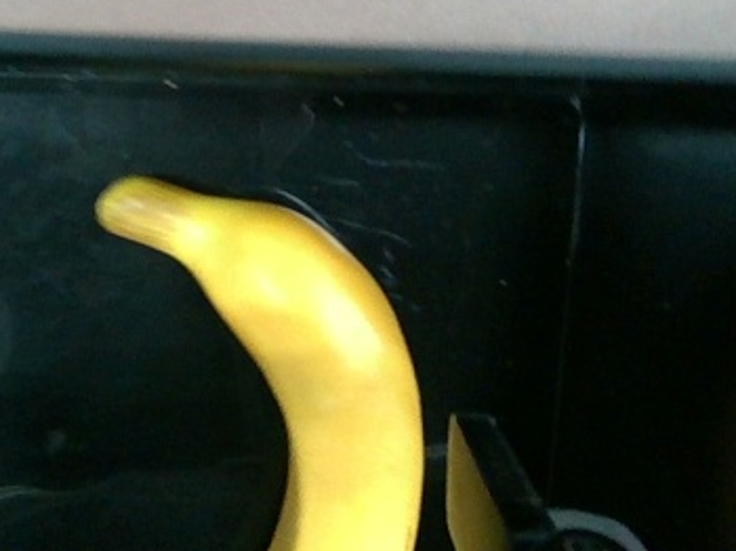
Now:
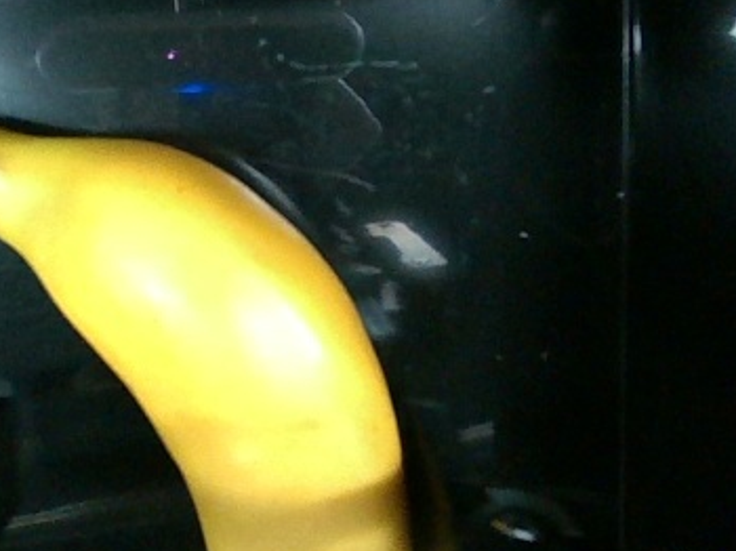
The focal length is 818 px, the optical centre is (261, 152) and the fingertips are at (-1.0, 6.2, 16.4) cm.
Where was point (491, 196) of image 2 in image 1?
[484, 256]
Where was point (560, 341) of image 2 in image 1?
[520, 355]
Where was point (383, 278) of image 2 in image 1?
[409, 303]
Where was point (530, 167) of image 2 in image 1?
[511, 239]
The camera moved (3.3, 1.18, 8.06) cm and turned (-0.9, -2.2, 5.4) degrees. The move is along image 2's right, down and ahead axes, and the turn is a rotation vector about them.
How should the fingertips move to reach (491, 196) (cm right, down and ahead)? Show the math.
Match in image 1: (484, 256)
Lens distortion: small
Without the rotation = (484, 256) rotated by (0.9, 2.2, -5.4) degrees = (526, 221)
Parallax in x = 526 - 491 = 35 px
Pixels from centre = 526 - 261 = 265 px
Depth = (focal length * move right - pixels from centre * move ahead) / parallax = (818 * 3.3 - 265 * 8.06) / 35 = (2699.4 - 2135.9) / 35 = 563.5 / 35 = 16.1 cm
Right of the camera = (x - centre x) * depth / focal length = (491 - 261) * 16.1 / 818 = 4.5 cm
Down from the camera = (y - centre y) * depth / focal length = (196 - 152) * 16.1 / 818 = 0.9 cm
From the fingertips = (right, down, depth) - fingertips = (4.5, 0.9, 16.1) - (-1.0, 6.2, 16.4) = (5.5, -5.3, -0.3) cm
Between the fingers? no
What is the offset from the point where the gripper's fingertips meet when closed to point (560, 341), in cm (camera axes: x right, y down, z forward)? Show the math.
Match in image 1: (520, 355)
Lens distortion: small
Without the rotation = (520, 355) rotated by (0.9, 2.2, -5.4) degrees = (572, 317)
Parallax in y = 317 - 341 = -24 px
Pixels from centre = 317 - 152 = 165 px
Depth = (focal length * move down - pixels from centre * move ahead) / parallax = (818 * 1.18 - 165 * 8.06) / (-24) = (965.24 - 1329.9) / (-24) = -364.66 / (-24) = 15.2 cm
Right of the camera = (x - centre x) * depth / focal length = (560 - 261) * 15.2 / 818 = 5.6 cm
Down from the camera = (y - centre y) * depth / focal length = (341 - 152) * 15.2 / 818 = 3.5 cm
From the fingertips = (right, down, depth) - fingertips = (5.6, 3.5, 15.2) - (-1.0, 6.2, 16.4) = (6.6, -2.7, -1.2) cm
Between the fingers? no
